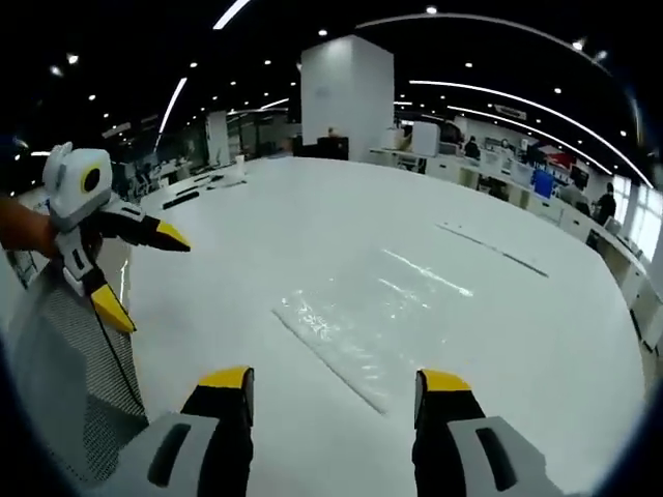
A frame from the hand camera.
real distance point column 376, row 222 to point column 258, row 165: 117.4 cm
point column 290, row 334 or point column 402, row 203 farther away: Point column 402, row 203
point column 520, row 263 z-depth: 32.1 cm
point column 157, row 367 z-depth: 15.8 cm
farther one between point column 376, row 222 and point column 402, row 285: Point column 376, row 222
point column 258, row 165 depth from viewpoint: 129.1 cm
